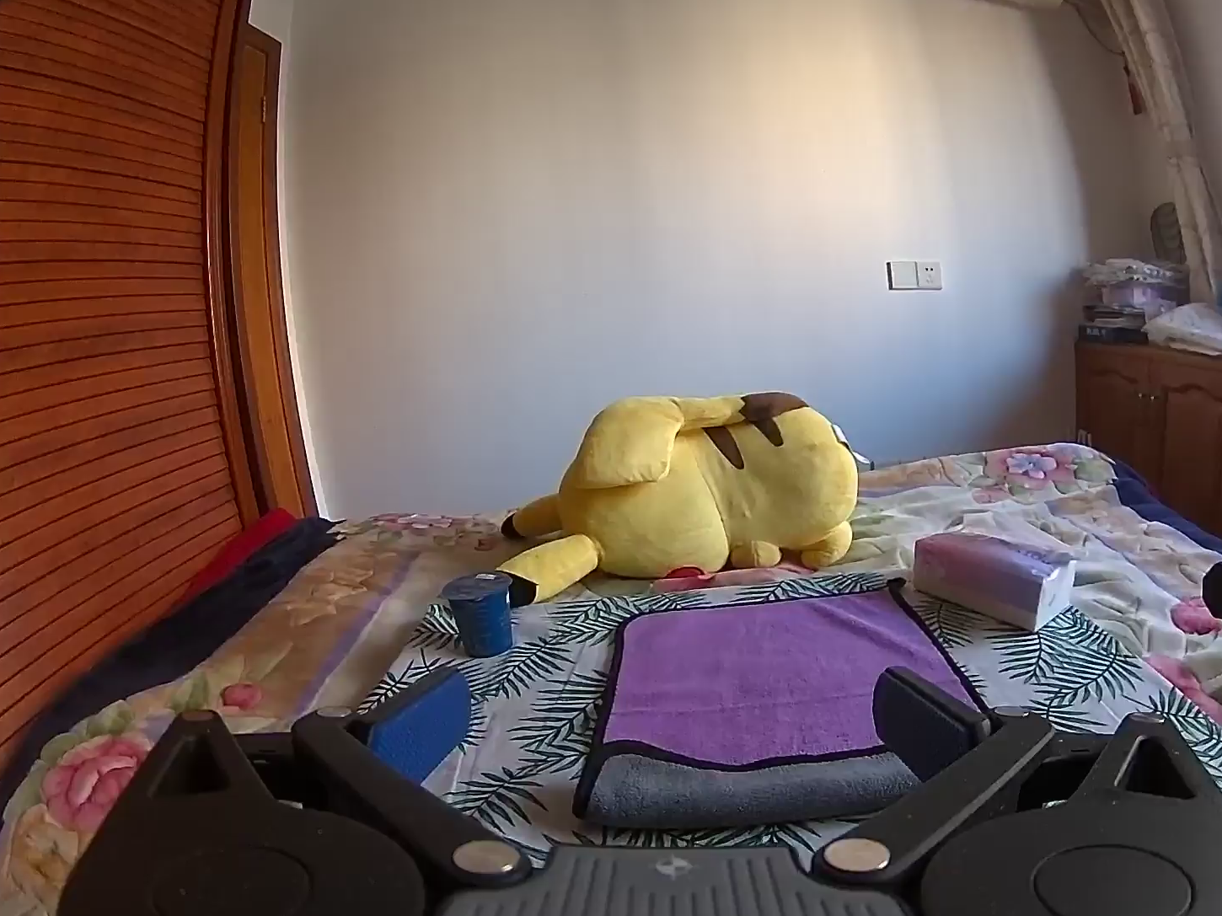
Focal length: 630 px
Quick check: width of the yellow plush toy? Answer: Around 0.215 metres across.
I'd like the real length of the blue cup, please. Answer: Somewhere around 0.081 metres.
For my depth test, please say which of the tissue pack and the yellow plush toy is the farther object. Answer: That's the yellow plush toy.
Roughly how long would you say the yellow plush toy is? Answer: Roughly 0.385 metres at its longest.
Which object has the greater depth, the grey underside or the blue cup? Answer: The blue cup.
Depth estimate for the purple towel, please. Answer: Approximately 0.510 metres.
